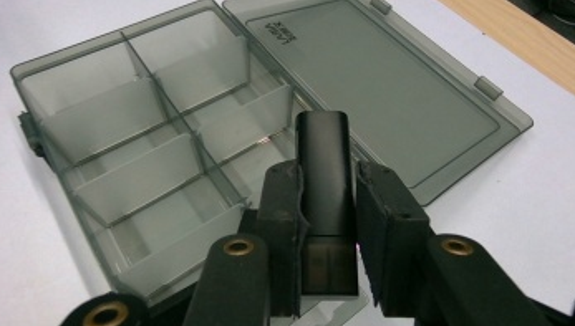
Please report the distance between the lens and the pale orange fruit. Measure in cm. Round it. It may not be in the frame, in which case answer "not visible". not visible
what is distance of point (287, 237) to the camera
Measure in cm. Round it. 7 cm
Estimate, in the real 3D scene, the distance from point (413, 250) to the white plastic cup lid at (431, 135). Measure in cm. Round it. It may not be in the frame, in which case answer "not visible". not visible
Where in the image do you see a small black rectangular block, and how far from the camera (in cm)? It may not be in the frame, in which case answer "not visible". (327, 189), 9 cm
